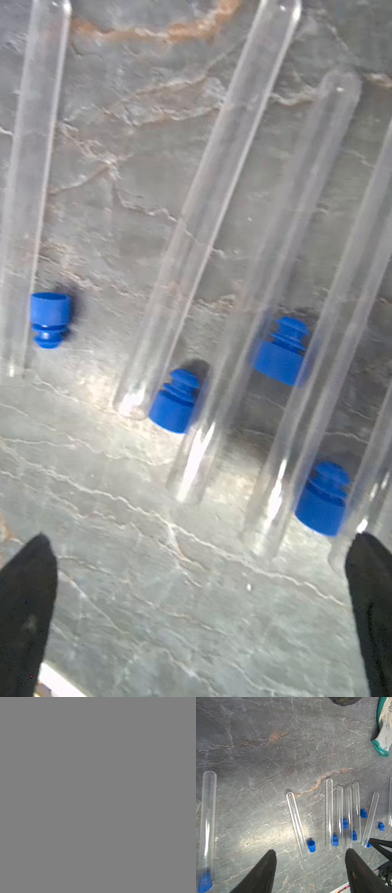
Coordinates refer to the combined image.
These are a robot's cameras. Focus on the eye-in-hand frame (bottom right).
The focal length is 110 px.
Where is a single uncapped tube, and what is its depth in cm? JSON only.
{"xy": [297, 825], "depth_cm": 21.1}
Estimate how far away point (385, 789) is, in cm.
33.7
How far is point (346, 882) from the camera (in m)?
0.309
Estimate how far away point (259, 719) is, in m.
0.169
